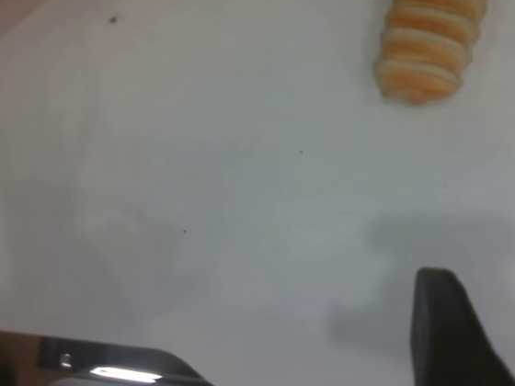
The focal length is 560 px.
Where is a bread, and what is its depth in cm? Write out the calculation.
Position in the image: (431, 28)
Opposite edges: (391, 7), (480, 31)
Size in pixels = sqrt((480 - 391)^2 + (31 - 7)^2) = 92 px
True size: about 6.3 cm
Distance from the camera = focal length * true size / size in pixels = 560 * 6.3 / 92 = 38.3 cm
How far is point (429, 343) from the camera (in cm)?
9.7
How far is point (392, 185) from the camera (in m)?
0.405
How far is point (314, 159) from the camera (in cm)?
41.3
